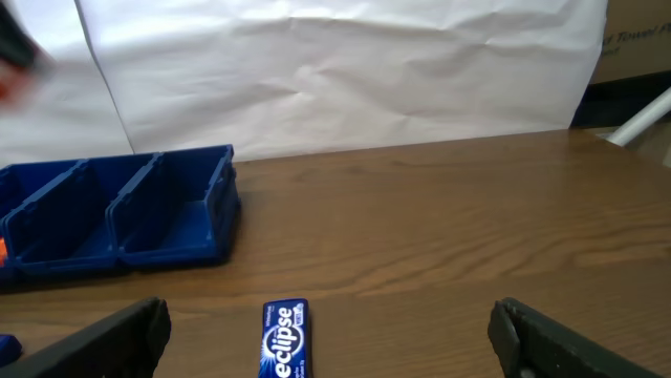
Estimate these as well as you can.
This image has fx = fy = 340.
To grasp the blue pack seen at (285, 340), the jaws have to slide left.
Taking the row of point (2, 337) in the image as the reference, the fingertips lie above it.
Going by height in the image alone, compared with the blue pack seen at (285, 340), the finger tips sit higher.
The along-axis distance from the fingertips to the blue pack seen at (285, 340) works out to 4.0 inches.
